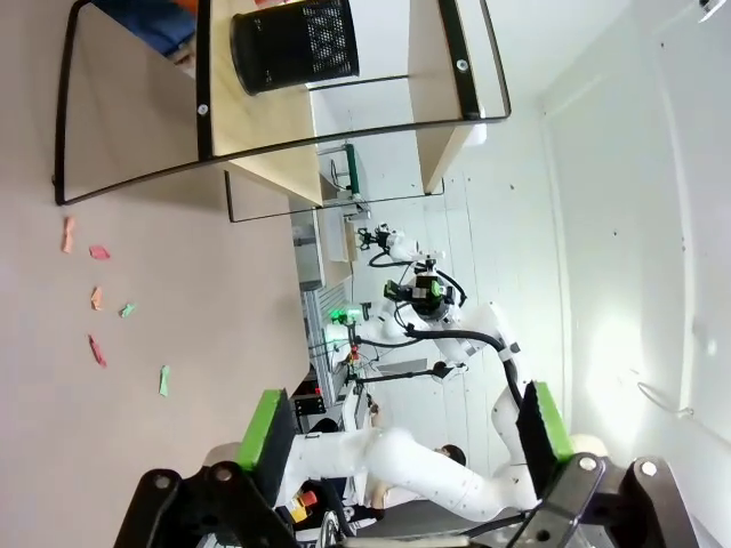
Please report the distance between the lens and pixel (514, 500). In m, please.
0.82 m

Please report the distance between the lens and pixel (328, 456). In m, please.
0.89 m

Please report the distance between the lens and pixel (483, 254). In m, please.
4.24 m

Please report the distance between the lens and pixel (457, 192). In m, please.
4.24 m

Please report the distance between the lens and pixel (527, 150). In m, please.
4.12 m

